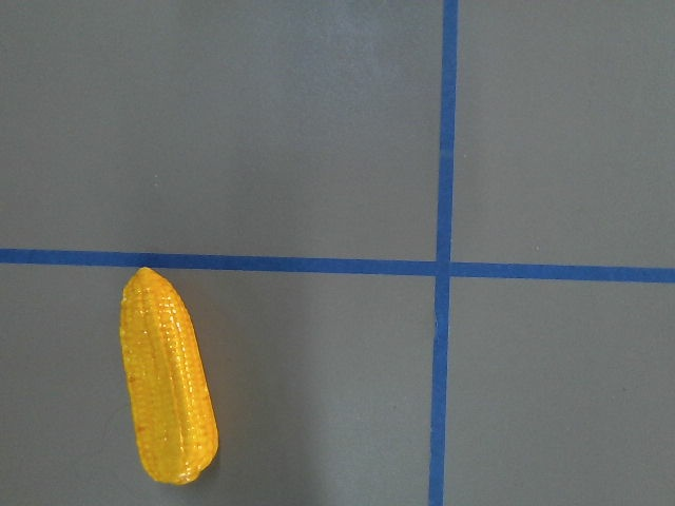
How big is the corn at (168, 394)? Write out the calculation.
True span ≈ 13.6 cm
Endpoints: (143, 268), (186, 483)
Span in pixels = sqrt((186 - 143)^2 + (483 - 268)^2) = 219 px
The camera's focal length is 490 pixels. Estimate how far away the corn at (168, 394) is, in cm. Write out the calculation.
Distance from the camera = focal length * true span / span in pixels = 490 * 13.6 / 219 = 30.4 cm
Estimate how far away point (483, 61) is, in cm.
33.2
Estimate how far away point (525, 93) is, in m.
0.332
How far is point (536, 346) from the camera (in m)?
0.334
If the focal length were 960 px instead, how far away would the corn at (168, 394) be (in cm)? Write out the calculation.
Distance from the camera = focal length * true span / span in pixels = 960 * 13.6 / 219 = 59.6 cm
